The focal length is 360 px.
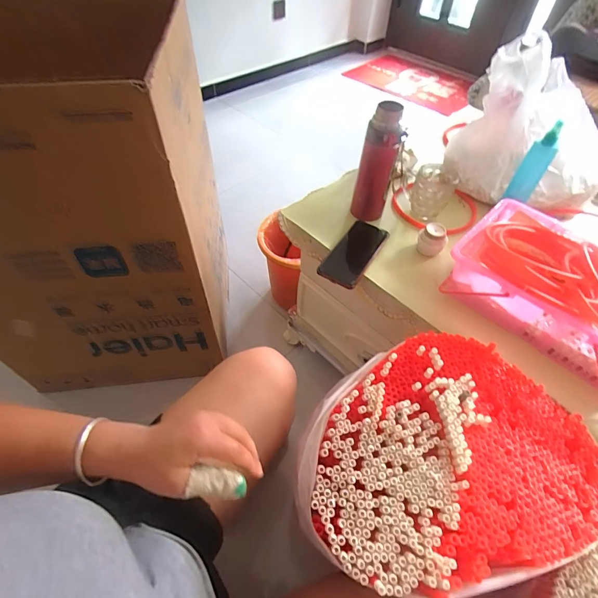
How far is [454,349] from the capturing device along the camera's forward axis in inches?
21.11

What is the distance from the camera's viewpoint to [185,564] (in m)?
0.407

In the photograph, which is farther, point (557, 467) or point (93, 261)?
point (93, 261)

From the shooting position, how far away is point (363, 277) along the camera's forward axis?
0.651 meters

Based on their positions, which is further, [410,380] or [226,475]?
[410,380]

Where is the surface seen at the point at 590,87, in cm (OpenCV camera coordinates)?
(105.7, -76.7, 131.9)

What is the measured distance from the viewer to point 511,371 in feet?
1.717

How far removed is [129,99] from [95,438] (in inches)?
15.68

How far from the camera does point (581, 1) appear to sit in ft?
5.549

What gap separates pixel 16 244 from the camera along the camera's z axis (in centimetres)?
61.3

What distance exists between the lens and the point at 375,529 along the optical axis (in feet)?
1.253

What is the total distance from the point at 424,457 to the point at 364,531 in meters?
0.108

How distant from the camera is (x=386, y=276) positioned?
0.665 metres

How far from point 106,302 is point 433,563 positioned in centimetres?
71.2

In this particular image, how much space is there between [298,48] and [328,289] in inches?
82.75

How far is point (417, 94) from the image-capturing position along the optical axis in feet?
7.292

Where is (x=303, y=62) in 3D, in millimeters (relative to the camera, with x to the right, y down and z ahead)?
(32, -1542, 2373)

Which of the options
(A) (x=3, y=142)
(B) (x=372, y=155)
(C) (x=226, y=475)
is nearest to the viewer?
(C) (x=226, y=475)

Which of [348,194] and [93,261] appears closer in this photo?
[93,261]

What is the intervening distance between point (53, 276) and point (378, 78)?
7.821ft

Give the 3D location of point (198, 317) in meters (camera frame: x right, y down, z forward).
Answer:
(-0.232, 0.044, 0.839)

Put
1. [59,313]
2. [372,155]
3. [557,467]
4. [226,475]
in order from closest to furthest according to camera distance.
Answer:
[226,475], [557,467], [372,155], [59,313]

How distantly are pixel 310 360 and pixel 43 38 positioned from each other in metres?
0.968
